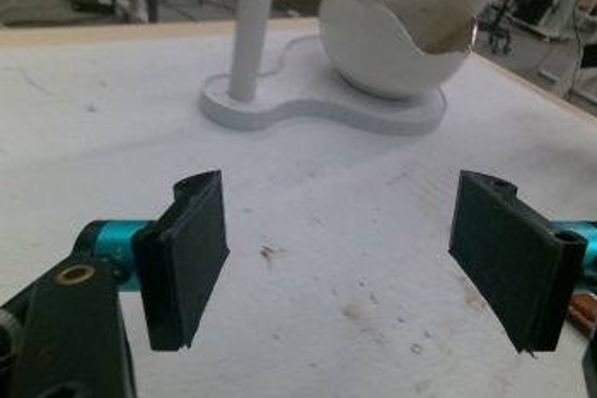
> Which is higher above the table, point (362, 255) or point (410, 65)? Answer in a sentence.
Point (410, 65) is higher.
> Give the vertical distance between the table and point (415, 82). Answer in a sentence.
Its height is 4 cm.
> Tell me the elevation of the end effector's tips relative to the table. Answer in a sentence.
The tips are 7 cm up.
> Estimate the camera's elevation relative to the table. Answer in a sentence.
It's 15 cm up.
